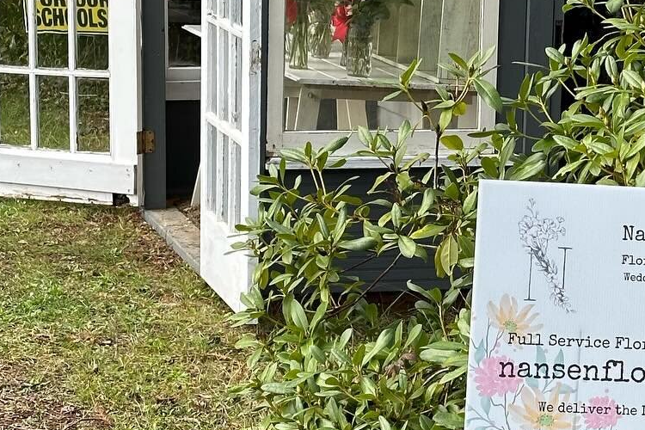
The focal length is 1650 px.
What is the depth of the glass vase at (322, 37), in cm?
616.0
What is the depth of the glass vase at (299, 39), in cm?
614.8
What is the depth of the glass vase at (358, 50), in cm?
619.5
